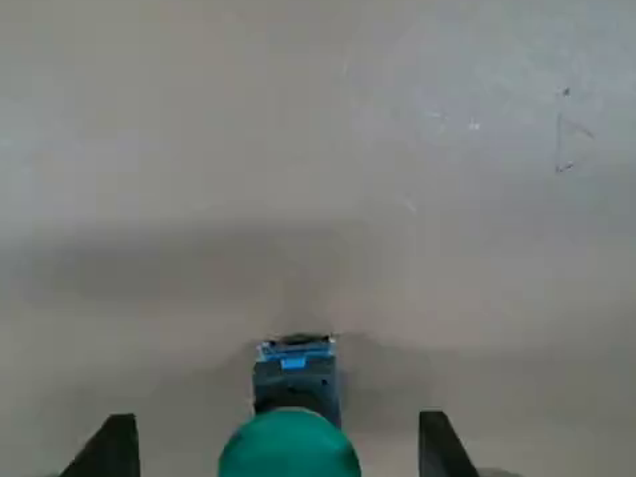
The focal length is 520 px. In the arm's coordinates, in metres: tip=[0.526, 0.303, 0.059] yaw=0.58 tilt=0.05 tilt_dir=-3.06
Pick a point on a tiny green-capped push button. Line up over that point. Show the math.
Tiny green-capped push button: pixel (290, 472)
Going straight down, the gripper lands at: (282, 418)
Error right in the picture ≈ 0.004 m
Error up in the picture ≈ -0.004 m
Picture right, in the arm's axes = (cos(yaw), sin(yaw)) = (cos(0.58), sin(0.58)) = (0.836, 0.548)
Picture up, in the arm's axes = (-sin(yaw), cos(yaw)) = (-0.548, 0.836)
Move = error right * picture right + error up * picture up = 0.004 * (0.836, 0.548) + (-0.004) * (-0.548, 0.836) = (0.006, -0.001) m
Target = tip + move = (0.526, 0.303) + (0.006, -0.001) = (0.532, 0.302) m
Length of the move = sqrt(0.006^2 + (-0.001)^2) = 0.006 m
Lined up already (within 0.02 m)? 0.006 < 0.02, so yes
